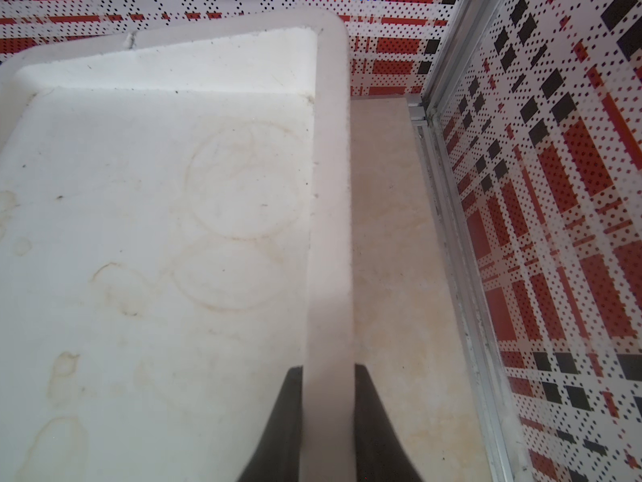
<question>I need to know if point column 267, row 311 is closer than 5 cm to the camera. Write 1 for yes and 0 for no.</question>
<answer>0</answer>
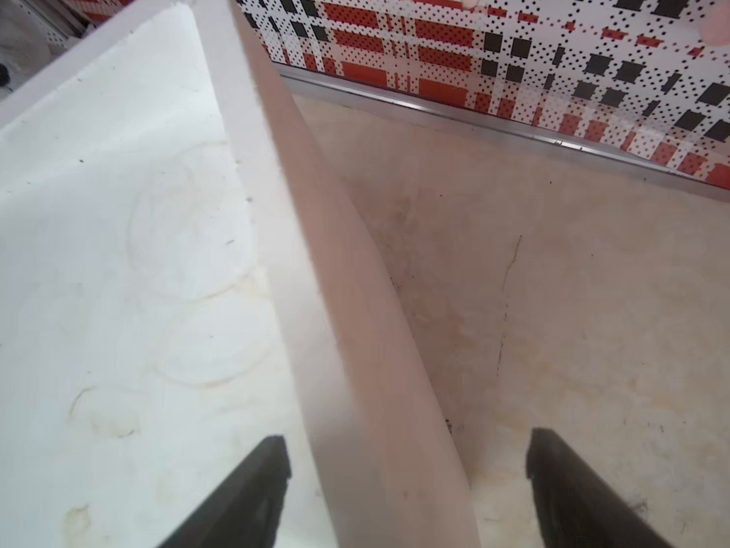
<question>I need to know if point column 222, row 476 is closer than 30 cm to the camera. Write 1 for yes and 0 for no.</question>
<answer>1</answer>
